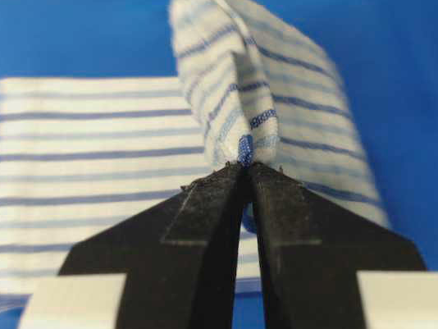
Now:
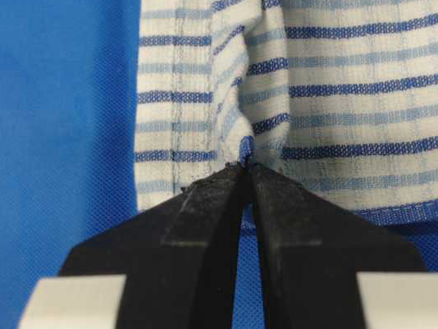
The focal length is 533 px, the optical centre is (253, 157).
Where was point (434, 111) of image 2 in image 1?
hidden
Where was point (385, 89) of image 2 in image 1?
hidden
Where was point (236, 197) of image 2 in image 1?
on the gripper
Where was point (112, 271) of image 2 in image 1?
on the gripper
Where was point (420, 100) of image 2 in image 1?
hidden
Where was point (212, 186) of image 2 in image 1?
on the gripper
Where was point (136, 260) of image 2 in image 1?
on the gripper
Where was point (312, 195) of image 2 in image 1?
on the gripper
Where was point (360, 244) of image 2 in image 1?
on the gripper
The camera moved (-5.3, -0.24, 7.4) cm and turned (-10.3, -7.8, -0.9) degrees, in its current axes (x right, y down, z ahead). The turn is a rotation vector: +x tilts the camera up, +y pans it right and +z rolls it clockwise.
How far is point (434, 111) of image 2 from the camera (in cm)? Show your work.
Same point in image 1: hidden, so can't triangulate
Depth ≈ 20.4 cm
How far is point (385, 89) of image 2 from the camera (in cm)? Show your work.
Same point in image 1: hidden, so can't triangulate
Depth ≈ 20.8 cm
